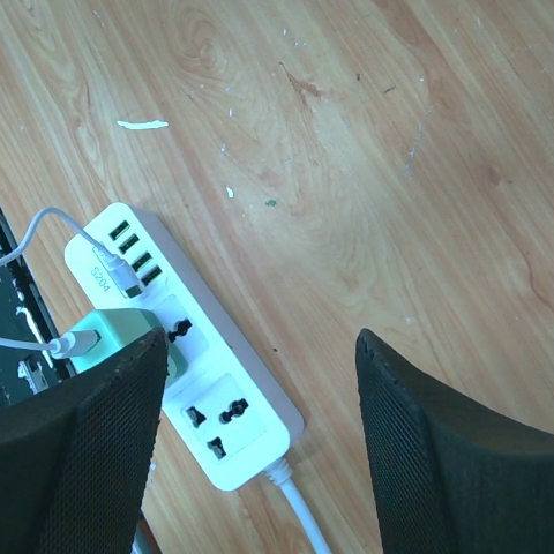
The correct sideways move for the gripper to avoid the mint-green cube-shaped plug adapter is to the right.
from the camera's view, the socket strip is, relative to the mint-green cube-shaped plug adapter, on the right.
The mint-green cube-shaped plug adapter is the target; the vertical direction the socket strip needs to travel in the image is up.
